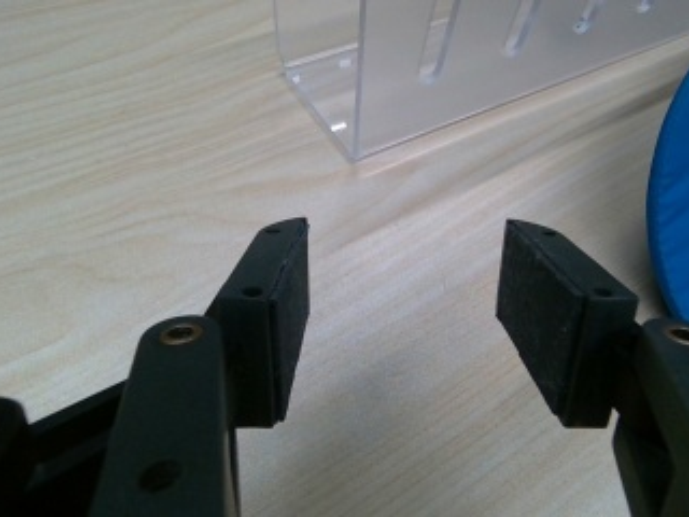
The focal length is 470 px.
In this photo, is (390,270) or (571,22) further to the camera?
(571,22)

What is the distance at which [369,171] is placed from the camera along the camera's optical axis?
17.8 centimetres

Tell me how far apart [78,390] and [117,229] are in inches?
2.17

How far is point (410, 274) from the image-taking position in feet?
0.502

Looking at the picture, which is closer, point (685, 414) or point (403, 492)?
point (685, 414)

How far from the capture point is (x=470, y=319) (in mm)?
144

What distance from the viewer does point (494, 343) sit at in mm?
140

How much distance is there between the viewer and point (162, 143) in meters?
0.184

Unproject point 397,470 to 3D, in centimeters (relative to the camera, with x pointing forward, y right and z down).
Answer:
(11.9, 1.4, 5.5)

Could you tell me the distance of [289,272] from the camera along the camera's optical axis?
0.088 meters

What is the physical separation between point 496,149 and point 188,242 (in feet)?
0.403

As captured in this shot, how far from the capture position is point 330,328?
142 millimetres

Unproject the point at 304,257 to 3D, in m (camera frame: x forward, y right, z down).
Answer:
(0.105, -0.009, 0.000)

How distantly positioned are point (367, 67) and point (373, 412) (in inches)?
4.05

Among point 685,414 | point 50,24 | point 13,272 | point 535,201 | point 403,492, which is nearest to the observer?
point 685,414

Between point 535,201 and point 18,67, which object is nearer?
point 535,201

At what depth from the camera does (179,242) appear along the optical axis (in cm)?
15.8

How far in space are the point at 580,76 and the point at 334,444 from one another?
7.85 inches

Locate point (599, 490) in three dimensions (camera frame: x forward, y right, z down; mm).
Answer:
(117, 66, 60)

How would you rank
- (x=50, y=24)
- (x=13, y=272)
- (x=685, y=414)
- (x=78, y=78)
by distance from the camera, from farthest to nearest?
1. (x=50, y=24)
2. (x=78, y=78)
3. (x=13, y=272)
4. (x=685, y=414)

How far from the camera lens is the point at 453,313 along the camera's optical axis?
0.145 metres

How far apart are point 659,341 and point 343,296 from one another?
0.094 metres

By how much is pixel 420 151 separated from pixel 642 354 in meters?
0.130
